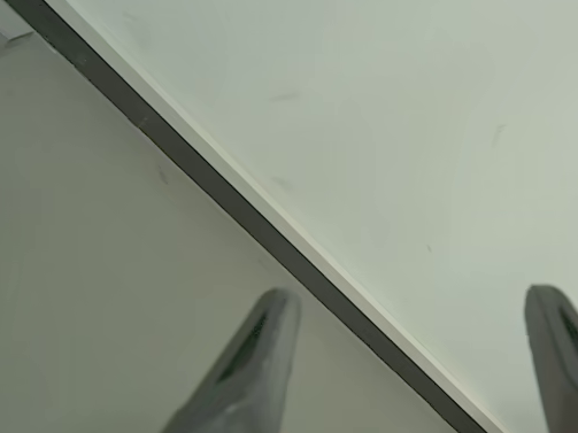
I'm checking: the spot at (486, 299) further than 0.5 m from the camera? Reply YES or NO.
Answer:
YES
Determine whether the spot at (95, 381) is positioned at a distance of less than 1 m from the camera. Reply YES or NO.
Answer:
YES
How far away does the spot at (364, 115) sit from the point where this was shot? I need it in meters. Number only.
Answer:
0.699
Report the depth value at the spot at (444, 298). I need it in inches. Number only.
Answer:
30.8
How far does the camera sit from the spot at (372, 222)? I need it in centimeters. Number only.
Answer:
76.4
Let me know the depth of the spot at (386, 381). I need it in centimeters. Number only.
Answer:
84.8
